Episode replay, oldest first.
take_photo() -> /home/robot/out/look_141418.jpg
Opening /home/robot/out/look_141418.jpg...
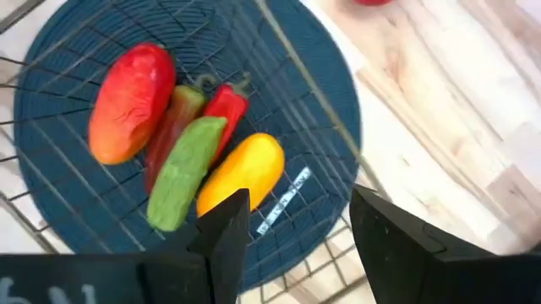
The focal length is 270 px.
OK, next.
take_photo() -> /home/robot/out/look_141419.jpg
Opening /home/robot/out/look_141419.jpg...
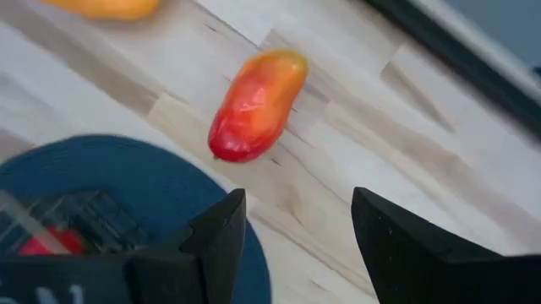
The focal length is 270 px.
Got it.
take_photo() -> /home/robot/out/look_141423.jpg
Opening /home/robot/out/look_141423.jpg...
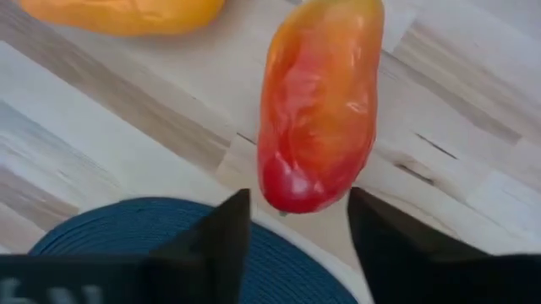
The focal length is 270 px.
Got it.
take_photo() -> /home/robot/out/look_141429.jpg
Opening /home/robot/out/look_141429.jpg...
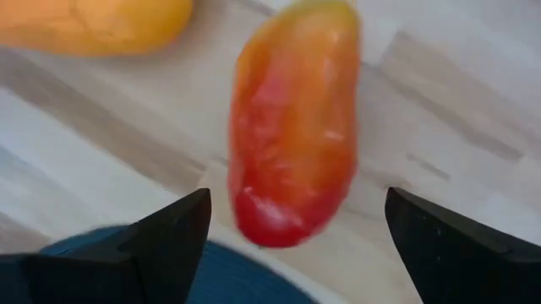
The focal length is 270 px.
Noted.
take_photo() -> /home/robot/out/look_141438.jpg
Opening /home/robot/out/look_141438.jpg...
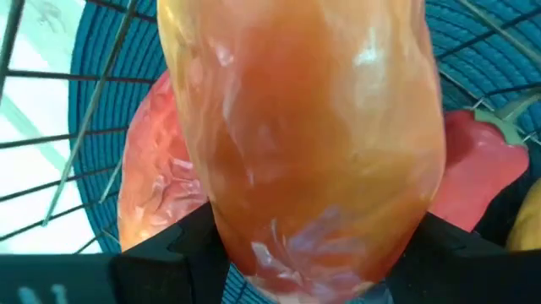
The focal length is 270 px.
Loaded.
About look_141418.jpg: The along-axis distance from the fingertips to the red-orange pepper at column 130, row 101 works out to 13.3 cm.
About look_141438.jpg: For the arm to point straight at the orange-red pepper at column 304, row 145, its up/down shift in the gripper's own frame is 3.6 cm up.
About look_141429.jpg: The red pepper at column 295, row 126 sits 2.9 cm from the gripper's fingertips.
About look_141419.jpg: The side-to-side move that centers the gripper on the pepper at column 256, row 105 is 2.7 cm to the left.
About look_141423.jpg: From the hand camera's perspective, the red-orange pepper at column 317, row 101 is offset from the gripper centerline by 3.8 cm up.
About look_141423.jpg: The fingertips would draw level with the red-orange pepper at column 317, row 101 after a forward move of 0.8 cm.
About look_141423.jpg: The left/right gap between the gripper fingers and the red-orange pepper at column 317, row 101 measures 0.6 cm to the right.
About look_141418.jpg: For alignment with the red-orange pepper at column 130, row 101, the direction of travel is left.
